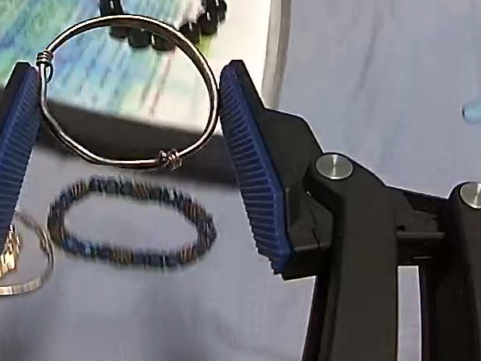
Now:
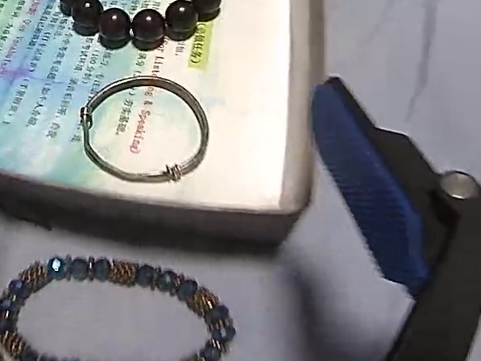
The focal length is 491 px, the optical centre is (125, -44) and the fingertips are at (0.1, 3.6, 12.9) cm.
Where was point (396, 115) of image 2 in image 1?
[333, 114]
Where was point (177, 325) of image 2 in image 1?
[177, 227]
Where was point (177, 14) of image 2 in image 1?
[187, 31]
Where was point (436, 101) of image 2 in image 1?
[368, 107]
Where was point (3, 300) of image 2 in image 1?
[55, 205]
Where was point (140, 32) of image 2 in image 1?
[159, 40]
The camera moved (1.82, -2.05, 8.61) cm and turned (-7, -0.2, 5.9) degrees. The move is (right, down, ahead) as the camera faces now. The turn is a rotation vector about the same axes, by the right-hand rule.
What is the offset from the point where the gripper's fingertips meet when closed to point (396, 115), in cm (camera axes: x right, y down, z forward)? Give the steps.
Same point in image 1: (333, 114)
Lens distortion: too large to triangulate
Depth: about 16.3 cm
Right of the camera: about 10.6 cm
Down from the camera: about 6.2 cm
Offset = (right, down, depth) - fingertips = (10.6, 6.2, 16.3) - (0.1, 3.6, 12.9) = (10.5, 2.6, 3.4) cm
If I closed now, would that point be between the fingertips? no
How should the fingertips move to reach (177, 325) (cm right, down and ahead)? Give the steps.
Same point in image 1: (177, 227)
Lens distortion: too large to triangulate
Depth: about 11.8 cm
Right of the camera: about 1.6 cm
Down from the camera: about 11.3 cm
Offset = (right, down, depth) - fingertips = (1.6, 11.3, 11.8) - (0.1, 3.6, 12.9) = (1.5, 7.7, -1.1) cm
If I closed now, would that point be between the fingertips? no
